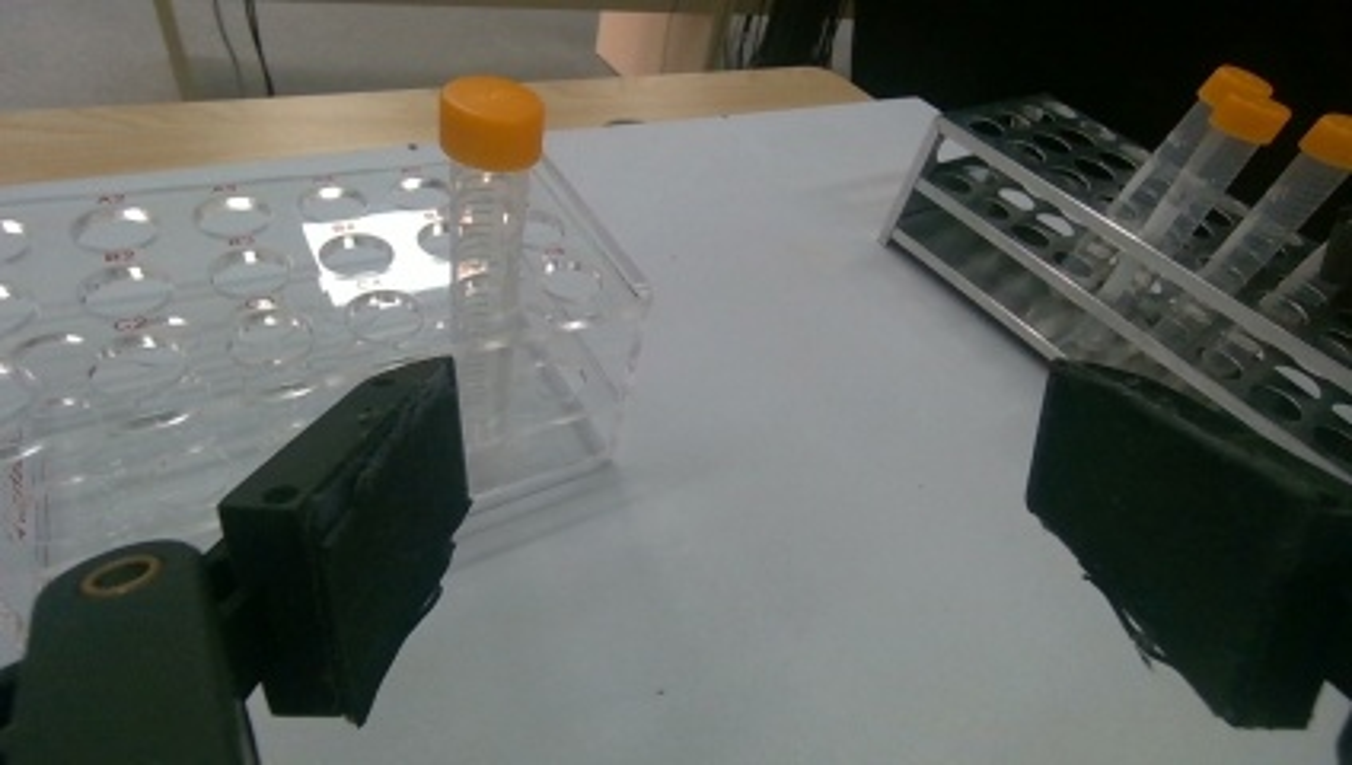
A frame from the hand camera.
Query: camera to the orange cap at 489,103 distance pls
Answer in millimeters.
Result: 136 mm
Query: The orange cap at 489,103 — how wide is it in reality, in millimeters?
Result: 20 mm
